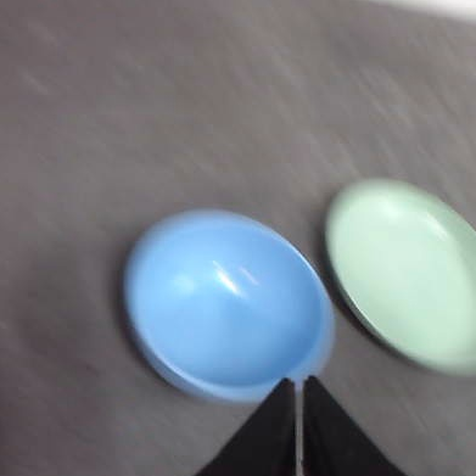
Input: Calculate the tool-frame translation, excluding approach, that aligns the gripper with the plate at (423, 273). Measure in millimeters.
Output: right: 118 millimeters, down: 127 millimeters
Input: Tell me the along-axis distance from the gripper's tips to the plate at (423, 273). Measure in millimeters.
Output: 392 millimeters
